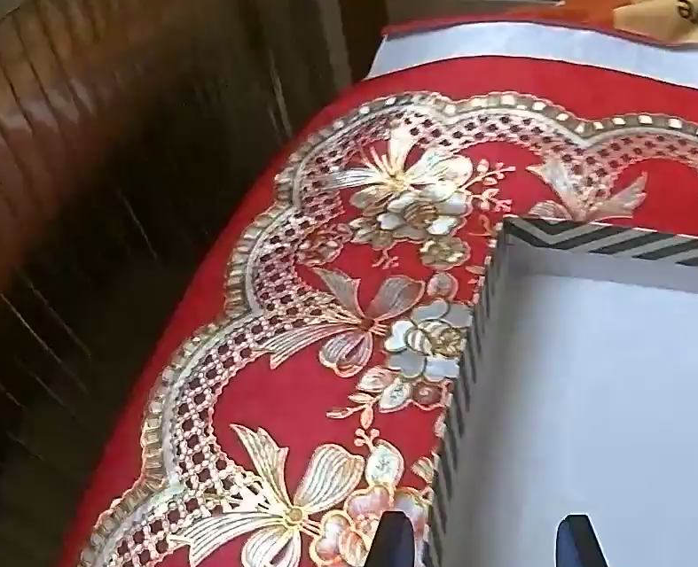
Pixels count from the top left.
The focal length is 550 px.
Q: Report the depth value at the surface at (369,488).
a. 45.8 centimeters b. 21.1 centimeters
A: b. 21.1 centimeters
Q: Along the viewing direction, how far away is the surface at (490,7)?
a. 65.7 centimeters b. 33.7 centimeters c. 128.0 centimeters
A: a. 65.7 centimeters
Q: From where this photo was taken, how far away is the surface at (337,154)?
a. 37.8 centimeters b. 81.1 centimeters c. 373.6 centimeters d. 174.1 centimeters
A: a. 37.8 centimeters
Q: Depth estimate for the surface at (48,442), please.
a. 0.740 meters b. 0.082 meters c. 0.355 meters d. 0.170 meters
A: c. 0.355 meters
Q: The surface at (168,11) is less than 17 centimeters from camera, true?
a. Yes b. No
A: b. No
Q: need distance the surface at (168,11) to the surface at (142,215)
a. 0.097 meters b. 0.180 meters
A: b. 0.180 meters
